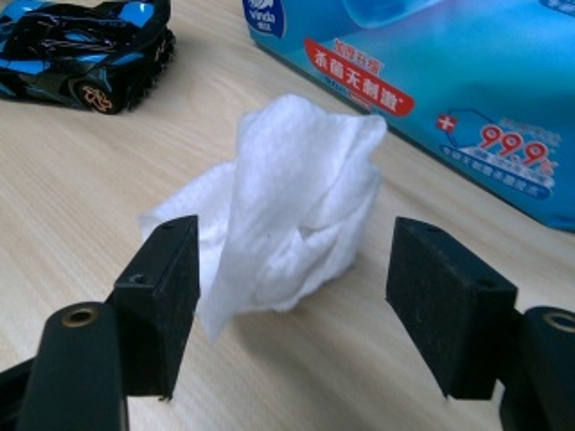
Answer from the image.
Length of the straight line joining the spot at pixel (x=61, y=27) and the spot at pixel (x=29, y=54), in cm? 2.3 centimetres
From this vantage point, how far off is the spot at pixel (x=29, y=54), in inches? 8.0 inches
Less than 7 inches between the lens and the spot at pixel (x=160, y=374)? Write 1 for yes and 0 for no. 1
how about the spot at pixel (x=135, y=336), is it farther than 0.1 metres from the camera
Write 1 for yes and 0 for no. 0
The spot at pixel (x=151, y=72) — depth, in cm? 20.9 centimetres
